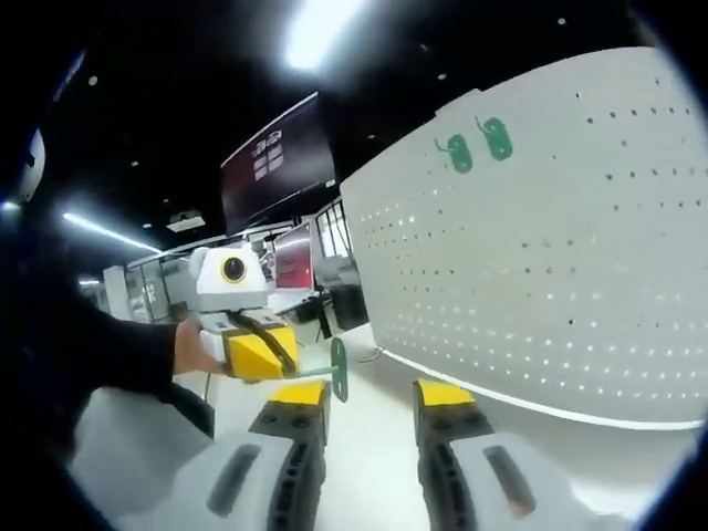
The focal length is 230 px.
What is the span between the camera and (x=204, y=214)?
4.094 metres

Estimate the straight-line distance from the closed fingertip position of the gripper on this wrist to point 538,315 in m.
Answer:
0.178

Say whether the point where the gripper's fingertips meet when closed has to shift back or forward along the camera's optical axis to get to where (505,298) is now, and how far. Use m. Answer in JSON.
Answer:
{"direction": "forward", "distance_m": 0.097}

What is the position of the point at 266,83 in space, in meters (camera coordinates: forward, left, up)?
(1.633, 1.038, 1.913)

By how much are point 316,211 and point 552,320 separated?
260.22 inches

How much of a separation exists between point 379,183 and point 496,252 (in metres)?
0.216

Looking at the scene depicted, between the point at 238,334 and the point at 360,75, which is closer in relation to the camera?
the point at 238,334

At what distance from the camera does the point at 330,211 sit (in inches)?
244.49

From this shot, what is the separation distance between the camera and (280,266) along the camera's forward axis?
95.2 centimetres

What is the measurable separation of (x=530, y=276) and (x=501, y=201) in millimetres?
80

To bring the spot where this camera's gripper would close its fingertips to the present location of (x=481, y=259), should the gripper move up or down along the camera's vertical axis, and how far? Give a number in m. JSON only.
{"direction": "up", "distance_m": 0.069}

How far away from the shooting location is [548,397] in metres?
0.184

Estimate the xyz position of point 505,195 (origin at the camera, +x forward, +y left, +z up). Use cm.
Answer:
(19.7, -13.7, 7.6)

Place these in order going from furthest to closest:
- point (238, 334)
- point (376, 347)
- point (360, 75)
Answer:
point (360, 75), point (376, 347), point (238, 334)

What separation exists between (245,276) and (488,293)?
0.263 meters

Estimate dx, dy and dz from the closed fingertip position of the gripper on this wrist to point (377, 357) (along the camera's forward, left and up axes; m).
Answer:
(0.343, -0.009, -0.128)

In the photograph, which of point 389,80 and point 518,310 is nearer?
point 518,310

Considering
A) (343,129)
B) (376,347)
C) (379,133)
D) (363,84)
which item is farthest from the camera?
(379,133)

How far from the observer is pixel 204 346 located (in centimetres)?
14.6

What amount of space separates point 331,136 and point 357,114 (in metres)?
2.537

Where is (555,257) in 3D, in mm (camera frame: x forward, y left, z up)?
(166, -175, 13)

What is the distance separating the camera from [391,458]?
203mm

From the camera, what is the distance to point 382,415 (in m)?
0.288

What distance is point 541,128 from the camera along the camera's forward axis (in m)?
0.138

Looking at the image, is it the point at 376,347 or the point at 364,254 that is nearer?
the point at 364,254

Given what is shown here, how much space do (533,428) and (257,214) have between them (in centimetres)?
93.1

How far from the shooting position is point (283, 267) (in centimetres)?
92.1
